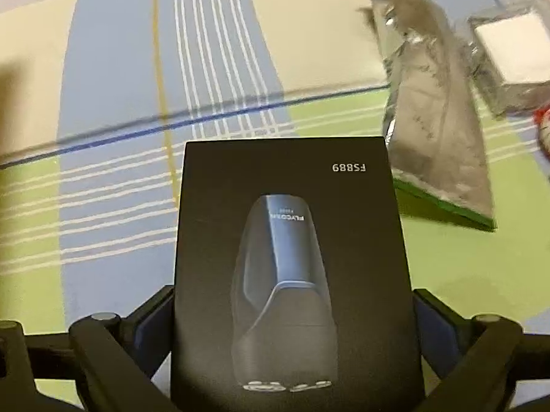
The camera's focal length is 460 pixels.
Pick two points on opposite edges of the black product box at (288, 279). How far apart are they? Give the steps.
Physical size ≈ 7.5 cm
Edges: (175, 281), (408, 277)
Size in the image = √((408 - 175)² + (281 - 277)²) = 233 px
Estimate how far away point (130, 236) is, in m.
0.226
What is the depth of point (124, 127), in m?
0.262
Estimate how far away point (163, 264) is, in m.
0.219
